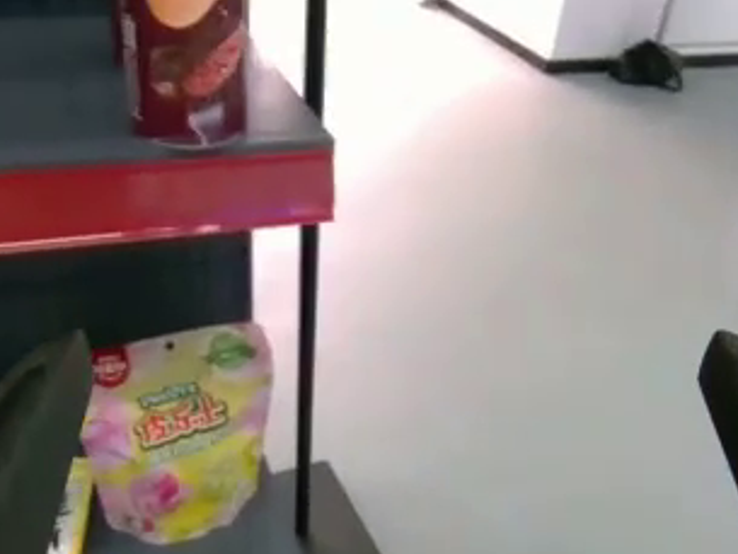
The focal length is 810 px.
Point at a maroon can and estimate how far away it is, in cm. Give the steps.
Pixel: (180, 119)
Edge pixels: (125, 50), (248, 47)
Span in the image = sqrt((248 - 125)**2 + (50 - 47)**2) = 123 px
True span ~ 6.2 cm
Depth = focal length * true span / span in the image = 810 * 6.2 / 123 = 40.8 cm
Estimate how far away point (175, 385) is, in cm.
67.4
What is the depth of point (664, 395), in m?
1.771
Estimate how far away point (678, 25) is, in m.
3.600
